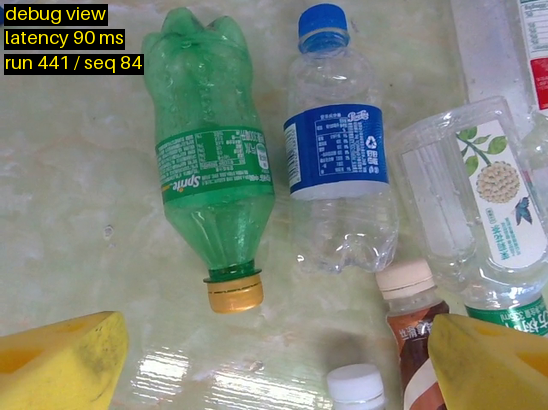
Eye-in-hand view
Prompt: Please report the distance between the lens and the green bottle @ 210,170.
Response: 0.164m.

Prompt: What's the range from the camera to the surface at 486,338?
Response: 0.075m.

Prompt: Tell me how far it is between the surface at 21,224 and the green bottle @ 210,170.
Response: 0.141m.

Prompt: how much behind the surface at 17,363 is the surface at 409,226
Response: 0.163m.

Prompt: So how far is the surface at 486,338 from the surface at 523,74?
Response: 0.175m.

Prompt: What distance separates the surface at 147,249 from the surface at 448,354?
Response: 0.181m.

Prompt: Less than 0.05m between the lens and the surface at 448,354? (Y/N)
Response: N.

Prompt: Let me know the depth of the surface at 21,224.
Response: 0.211m.

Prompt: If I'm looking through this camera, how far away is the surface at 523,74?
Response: 0.185m.

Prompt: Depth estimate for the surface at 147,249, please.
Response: 0.216m.

